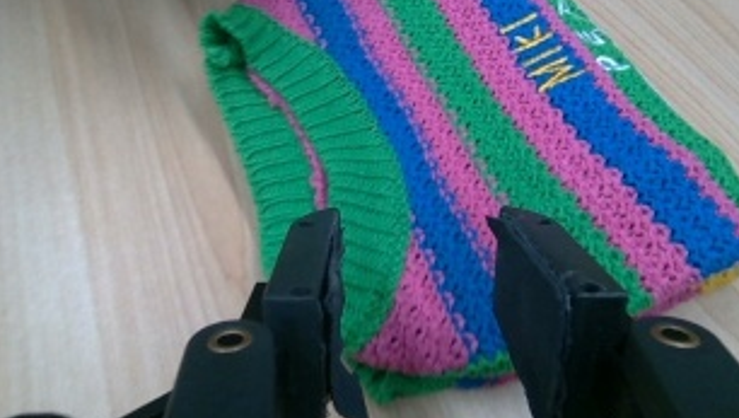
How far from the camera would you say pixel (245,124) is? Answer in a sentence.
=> The depth is 172 mm.
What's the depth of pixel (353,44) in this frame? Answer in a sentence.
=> The camera is 183 mm from pixel (353,44).
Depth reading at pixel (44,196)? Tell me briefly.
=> Around 163 mm.
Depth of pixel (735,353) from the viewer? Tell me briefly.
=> 144 mm or so.
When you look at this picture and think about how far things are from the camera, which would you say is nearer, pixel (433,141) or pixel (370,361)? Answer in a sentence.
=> The nearer one is pixel (370,361).
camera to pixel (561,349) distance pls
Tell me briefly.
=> Estimated at 71 mm.
